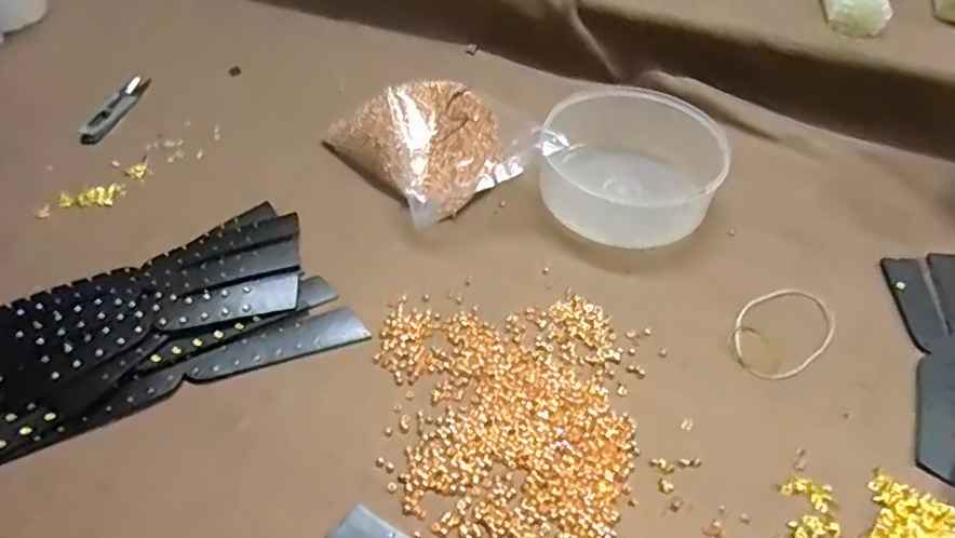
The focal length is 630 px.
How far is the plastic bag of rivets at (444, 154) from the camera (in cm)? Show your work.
Opposite edges: (323, 138), (566, 141)
Real size ~ 20.3 cm
Size in pixels = sqrt((566 - 323)**2 + (141 - 138)**2) = 243 px
Depth = focal length * real size / size in pixels = 630 * 20.3 / 243 = 52.6 cm
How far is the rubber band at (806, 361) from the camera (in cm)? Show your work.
Opposite edges: (731, 334), (834, 334)
Real size ~ 7.0 cm
Size in pixels = 834 - 731 = 103 px
Depth = focal length * real size / size in pixels = 630 * 7.0 / 103 = 42.8 cm
